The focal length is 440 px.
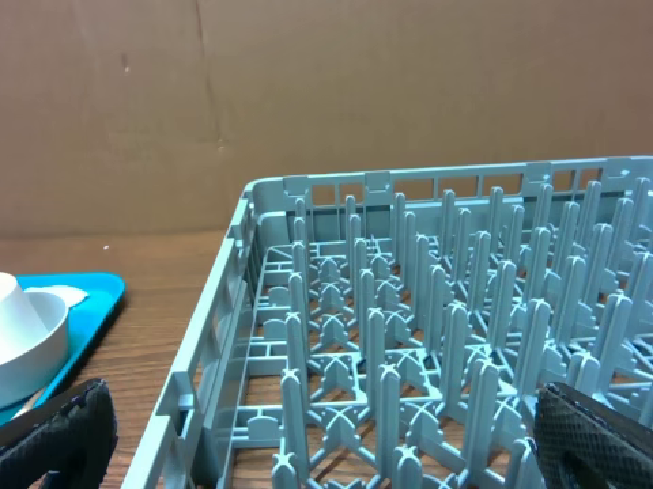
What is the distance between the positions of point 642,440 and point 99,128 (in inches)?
25.42

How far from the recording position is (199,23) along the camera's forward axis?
0.523 metres

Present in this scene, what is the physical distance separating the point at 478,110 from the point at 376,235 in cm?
21.8

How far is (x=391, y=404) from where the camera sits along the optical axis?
23.9cm

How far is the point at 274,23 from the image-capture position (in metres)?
0.523

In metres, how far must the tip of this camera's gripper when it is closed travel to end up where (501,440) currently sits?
0.232

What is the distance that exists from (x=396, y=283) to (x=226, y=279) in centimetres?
19.7

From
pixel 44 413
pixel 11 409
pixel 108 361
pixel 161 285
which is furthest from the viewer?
pixel 161 285

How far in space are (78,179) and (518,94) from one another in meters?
0.602

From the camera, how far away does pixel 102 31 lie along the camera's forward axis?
526 millimetres

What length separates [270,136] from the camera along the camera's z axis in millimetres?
583

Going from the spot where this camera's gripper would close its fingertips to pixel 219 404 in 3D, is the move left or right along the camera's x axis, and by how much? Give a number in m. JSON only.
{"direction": "left", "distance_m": 0.065}

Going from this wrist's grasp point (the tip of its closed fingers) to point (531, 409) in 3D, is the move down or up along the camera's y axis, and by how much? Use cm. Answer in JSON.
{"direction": "down", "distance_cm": 7.7}

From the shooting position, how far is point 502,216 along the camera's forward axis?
460 millimetres

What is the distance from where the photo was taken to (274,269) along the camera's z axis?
1.598ft

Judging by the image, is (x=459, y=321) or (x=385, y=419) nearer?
(x=385, y=419)

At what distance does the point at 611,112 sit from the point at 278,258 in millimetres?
468

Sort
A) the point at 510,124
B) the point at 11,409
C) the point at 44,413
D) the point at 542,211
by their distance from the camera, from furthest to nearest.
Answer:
1. the point at 510,124
2. the point at 542,211
3. the point at 11,409
4. the point at 44,413

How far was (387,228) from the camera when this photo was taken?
0.517 metres

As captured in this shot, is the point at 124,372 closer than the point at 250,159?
Yes

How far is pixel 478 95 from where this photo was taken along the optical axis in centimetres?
56.1

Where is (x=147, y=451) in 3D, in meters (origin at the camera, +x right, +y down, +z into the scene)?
(-0.076, 0.088, 0.186)

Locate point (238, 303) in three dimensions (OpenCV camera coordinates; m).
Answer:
(-0.071, 0.048, 0.356)

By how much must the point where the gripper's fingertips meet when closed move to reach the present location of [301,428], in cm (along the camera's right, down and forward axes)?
(-1.3, 6.7, 14.8)

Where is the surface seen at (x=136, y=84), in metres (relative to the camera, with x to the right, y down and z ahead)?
(-0.241, -0.203, 0.554)

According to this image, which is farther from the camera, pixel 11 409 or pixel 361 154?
pixel 361 154

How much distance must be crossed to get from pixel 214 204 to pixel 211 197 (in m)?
0.011
